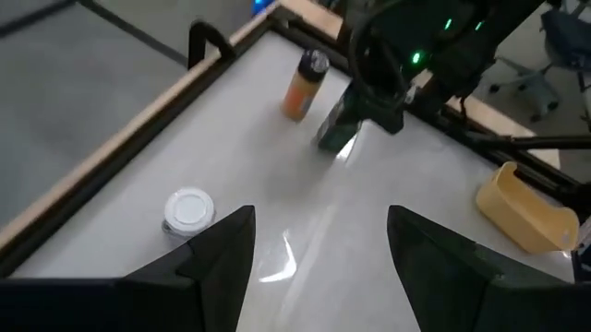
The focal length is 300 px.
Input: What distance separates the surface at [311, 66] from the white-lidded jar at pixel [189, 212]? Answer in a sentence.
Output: Taking depth into account, the surface at [311, 66] and the white-lidded jar at pixel [189, 212] are 0.277 m apart.
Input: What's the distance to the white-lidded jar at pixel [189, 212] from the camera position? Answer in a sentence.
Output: The distance between the lens and the white-lidded jar at pixel [189, 212] is 0.282 m.
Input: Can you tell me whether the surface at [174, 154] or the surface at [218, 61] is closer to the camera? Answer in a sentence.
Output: Comparing the surface at [174, 154] with the surface at [218, 61], the nearer to the camera is the surface at [174, 154].
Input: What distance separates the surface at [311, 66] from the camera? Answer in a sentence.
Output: The surface at [311, 66] has a depth from the camera of 0.441 m.
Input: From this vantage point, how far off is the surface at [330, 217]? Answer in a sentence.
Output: The surface at [330, 217] is at a depth of 0.449 m.
